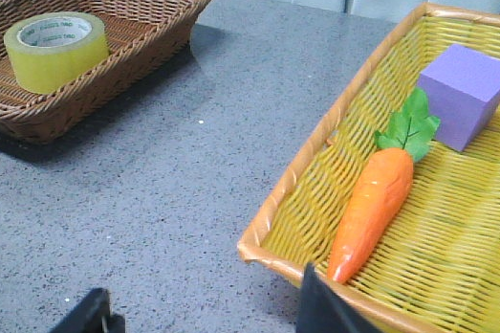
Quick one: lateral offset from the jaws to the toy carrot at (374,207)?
0.124 m right, more or less.

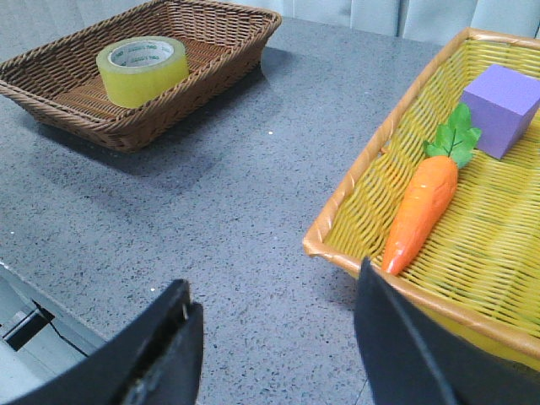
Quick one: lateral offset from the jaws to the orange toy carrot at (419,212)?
0.121 m right, more or less.

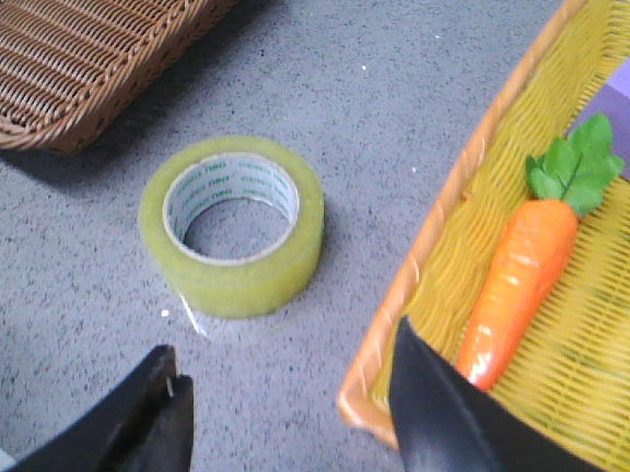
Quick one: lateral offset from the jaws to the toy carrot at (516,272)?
0.129 m right, more or less.

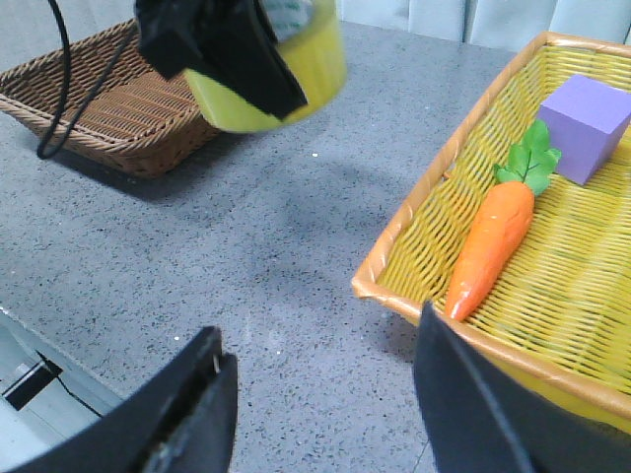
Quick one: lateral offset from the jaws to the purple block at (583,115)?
0.215 m right, more or less.

